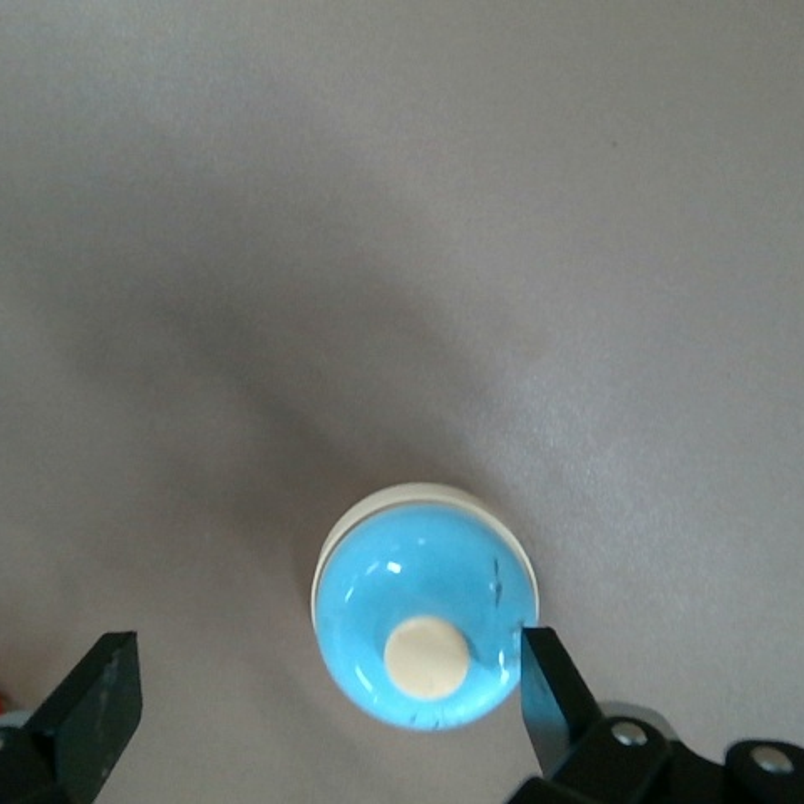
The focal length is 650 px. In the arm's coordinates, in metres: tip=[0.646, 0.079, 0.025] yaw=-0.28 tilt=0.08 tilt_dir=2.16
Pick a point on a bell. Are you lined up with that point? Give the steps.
Bell: pixel (424, 605)
Where the gripper would land: (329, 640)
Error right in the picture ≈ 0.024 m
Error up in the picture ≈ 0.012 m
Picture right, in the arm's axes = (cos(yaw), sin(yaw)) = (cos(-0.28), sin(-0.28)) = (0.961, -0.276)
Picture up, in the arm's axes = (-sin(yaw), cos(yaw)) = (0.276, 0.961)
Move = error right × picture right + error up × picture up = 0.024 × (0.961, -0.276) + 0.012 × (0.276, 0.961) = (0.026, 0.005) m
New position = tip + move = (0.646, 0.079) + (0.026, 0.005) = (0.672, 0.084) m
Length of the move = √(0.026² + 0.005²) = 0.026 m
Lined up (within 0.02 m)? 0.026 ≥ 0.02, so no
